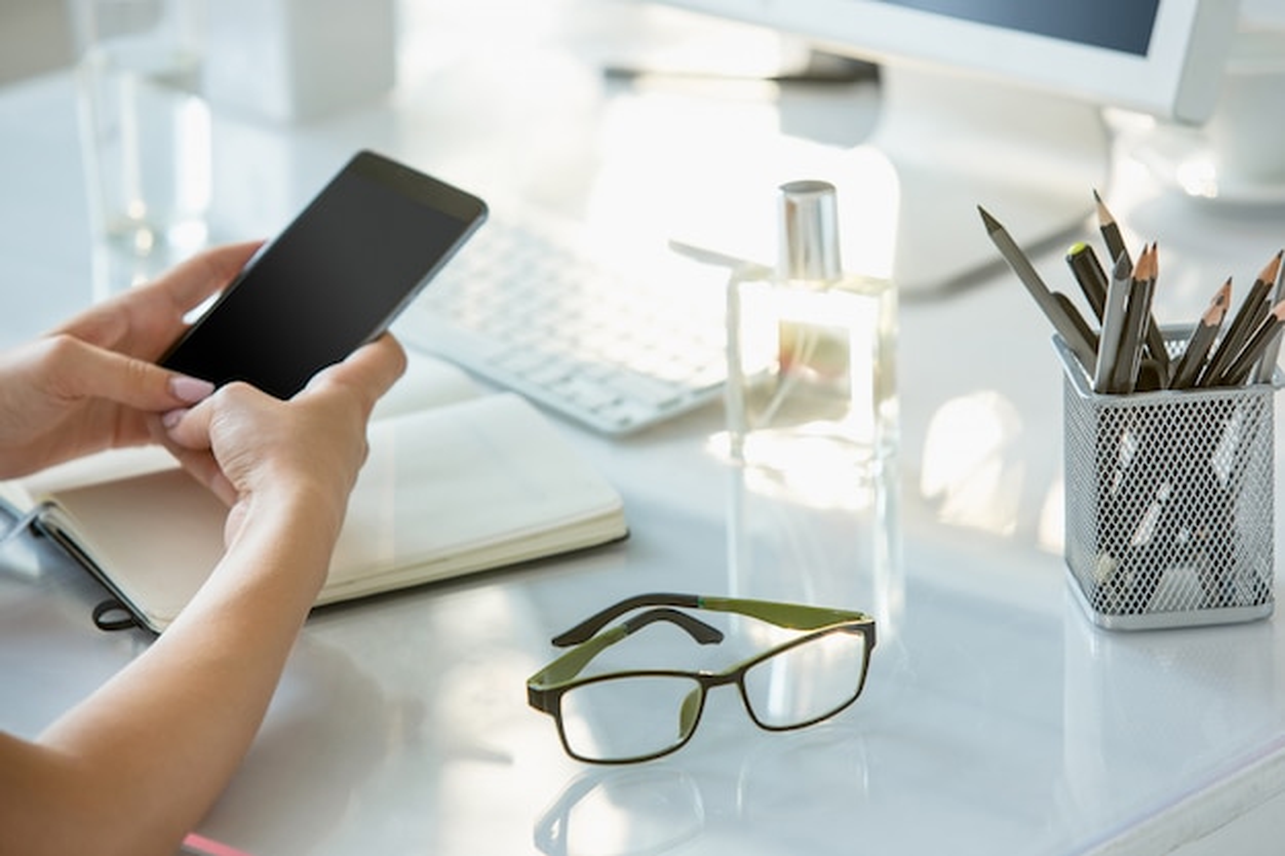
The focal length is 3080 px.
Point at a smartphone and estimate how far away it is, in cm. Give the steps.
Pixel: (329, 276)
Edge pixels: (189, 374), (448, 185)
Apparent span = sqrt((448 - 189)**2 + (374 - 185)**2) = 321 px
True span ~ 13.3 cm
Distance from the camera = focal length * true span / apparent span = 3080 * 13.3 / 321 = 127.6 cm
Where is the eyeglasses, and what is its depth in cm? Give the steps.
Pixel: (680, 696)
Edge pixels: (528, 701), (873, 647)
Apparent span = sqrt((873 - 528)**2 + (701 - 647)**2) = 349 px
True span ~ 12.6 cm
Distance from the camera = focal length * true span / apparent span = 3080 * 12.6 / 349 = 111.2 cm
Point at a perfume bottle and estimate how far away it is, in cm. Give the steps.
Pixel: (811, 349)
Edge pixels: (809, 181), (813, 467)
Apparent span = sqrt((813 - 809)**2 + (467 - 181)**2) = 286 px
True span ~ 11.9 cm
Distance from the camera = focal length * true span / apparent span = 3080 * 11.9 / 286 = 128.2 cm
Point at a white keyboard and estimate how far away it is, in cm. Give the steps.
Pixel: (573, 323)
Edge pixels: (425, 290), (725, 364)
Apparent span = sqrt((725 - 425)**2 + (364 - 290)**2) = 309 px
True span ~ 14.2 cm
Distance from the camera = focal length * true span / apparent span = 3080 * 14.2 / 309 = 141.5 cm
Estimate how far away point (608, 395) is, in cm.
134.5
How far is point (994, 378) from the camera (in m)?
1.353
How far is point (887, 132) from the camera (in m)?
1.668
